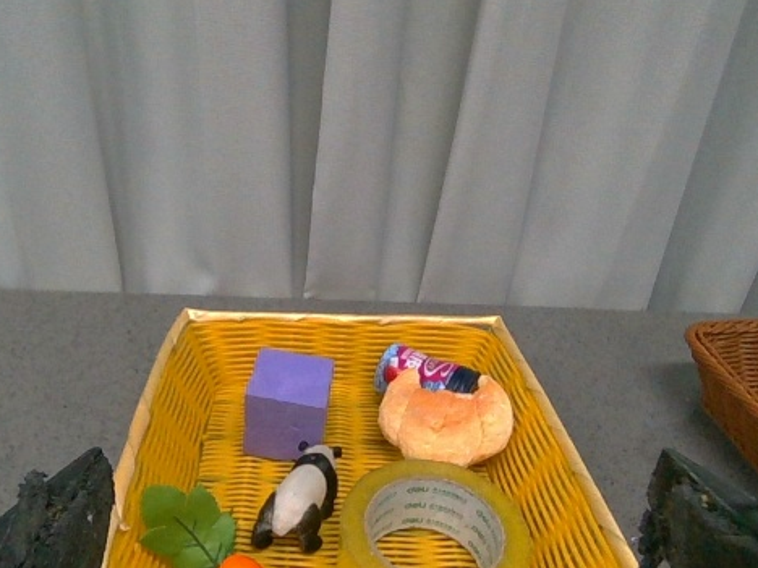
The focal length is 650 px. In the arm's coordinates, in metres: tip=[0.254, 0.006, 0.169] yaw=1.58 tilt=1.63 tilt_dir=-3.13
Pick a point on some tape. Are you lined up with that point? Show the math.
Tape: pixel (433, 557)
Where the gripper would land, going straight down: below the image
Error right in the image ≈ 0.074 m
Error up in the image ≈ 0.237 m
Image right, in the arm's axes = (cos(yaw), sin(yaw)) = (cos(1.58), sin(1.58)) = (-0.009, 1.000)
Image up, in the arm's axes = (-sin(yaw), cos(yaw)) = (-1.000, -0.009)
Move = error right × image right + error up × image up = 0.074 × (-0.009, 1.000) + 0.237 × (-1.000, -0.009) = (-0.238, 0.072) m
Target = tip + move = (0.254, 0.006) + (-0.238, 0.072) = (0.016, 0.078) m
Length of the move = √((-0.238)² + 0.072²) = 0.249 m
Lined up (within 0.02 m)? 0.249 ≥ 0.02, so no
